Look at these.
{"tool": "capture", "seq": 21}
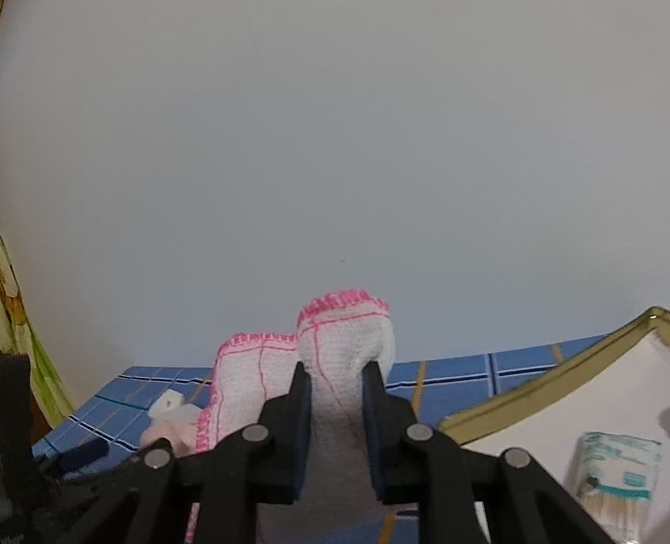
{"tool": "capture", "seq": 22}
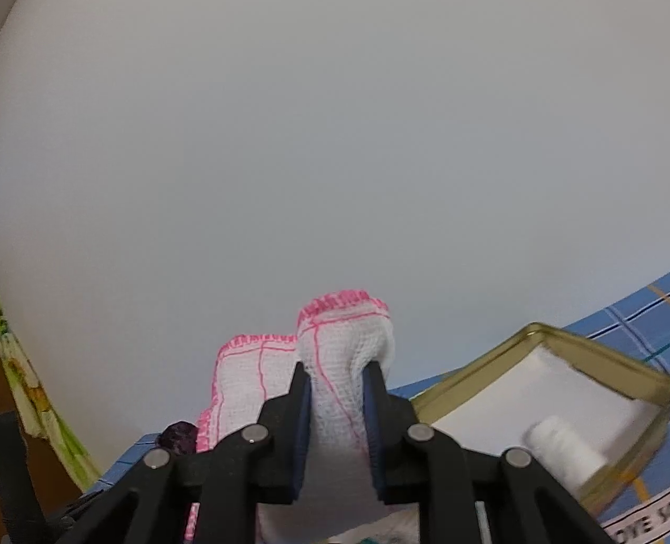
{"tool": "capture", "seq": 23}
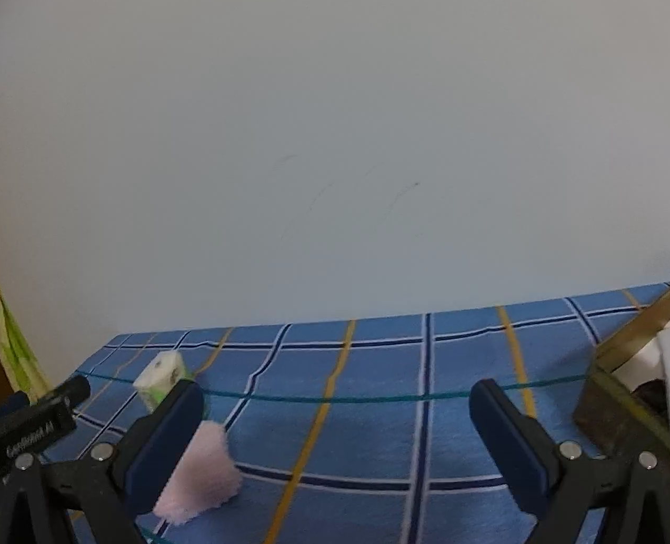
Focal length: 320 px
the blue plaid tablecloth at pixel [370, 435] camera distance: 18.0 centimetres
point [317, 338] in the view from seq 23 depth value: 30.4 centimetres
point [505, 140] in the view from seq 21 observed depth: 24.8 centimetres
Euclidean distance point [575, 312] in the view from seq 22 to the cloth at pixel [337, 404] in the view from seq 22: 38.4 centimetres
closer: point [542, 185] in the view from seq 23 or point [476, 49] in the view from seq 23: point [476, 49] in the view from seq 23
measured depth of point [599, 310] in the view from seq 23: 22.1 centimetres
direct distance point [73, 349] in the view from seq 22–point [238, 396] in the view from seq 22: 87.0 centimetres
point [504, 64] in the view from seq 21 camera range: 21.9 centimetres
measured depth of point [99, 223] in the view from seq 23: 36.3 centimetres
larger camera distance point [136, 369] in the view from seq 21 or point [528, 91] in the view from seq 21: point [136, 369] in the view from seq 21
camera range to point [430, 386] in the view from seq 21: 29.8 centimetres
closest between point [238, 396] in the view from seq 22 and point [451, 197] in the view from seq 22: point [238, 396] in the view from seq 22
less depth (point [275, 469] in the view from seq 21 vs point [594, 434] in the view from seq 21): point [275, 469] in the view from seq 21
